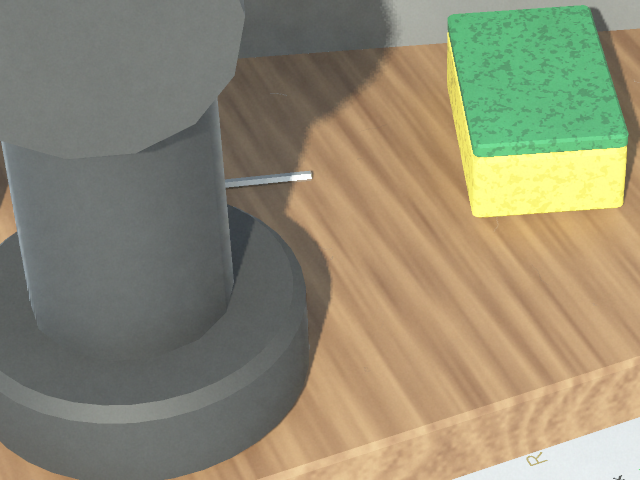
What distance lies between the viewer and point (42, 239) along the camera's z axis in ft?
1.991

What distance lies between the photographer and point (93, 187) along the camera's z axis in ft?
1.916

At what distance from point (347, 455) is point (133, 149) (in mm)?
142

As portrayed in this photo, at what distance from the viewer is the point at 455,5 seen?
80.7 centimetres

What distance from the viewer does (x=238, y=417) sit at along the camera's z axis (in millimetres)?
629

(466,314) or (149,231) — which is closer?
(149,231)

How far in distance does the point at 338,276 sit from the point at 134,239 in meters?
0.128

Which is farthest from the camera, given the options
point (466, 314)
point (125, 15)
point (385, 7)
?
point (385, 7)

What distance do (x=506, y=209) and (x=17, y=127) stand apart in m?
0.234

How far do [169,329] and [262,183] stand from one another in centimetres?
13.6

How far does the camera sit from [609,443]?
5.021 feet

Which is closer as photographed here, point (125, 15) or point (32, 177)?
point (125, 15)

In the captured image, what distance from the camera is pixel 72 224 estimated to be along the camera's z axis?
59.5 centimetres

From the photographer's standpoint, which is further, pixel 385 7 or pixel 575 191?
pixel 385 7

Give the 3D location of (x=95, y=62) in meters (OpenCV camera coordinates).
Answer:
(-0.061, -0.048, 0.539)

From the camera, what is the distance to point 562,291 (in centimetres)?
69.8

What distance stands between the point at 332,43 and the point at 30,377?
247mm

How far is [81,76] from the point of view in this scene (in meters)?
0.541

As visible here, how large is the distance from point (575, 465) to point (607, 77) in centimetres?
81.7

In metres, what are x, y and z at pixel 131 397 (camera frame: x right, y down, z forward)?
(-0.059, 0.049, 0.616)

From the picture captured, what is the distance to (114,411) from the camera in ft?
2.013

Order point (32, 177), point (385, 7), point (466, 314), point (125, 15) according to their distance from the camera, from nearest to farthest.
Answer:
point (125, 15) → point (32, 177) → point (466, 314) → point (385, 7)

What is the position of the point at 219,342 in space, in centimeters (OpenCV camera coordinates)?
(-3.2, 3.3, 63.4)
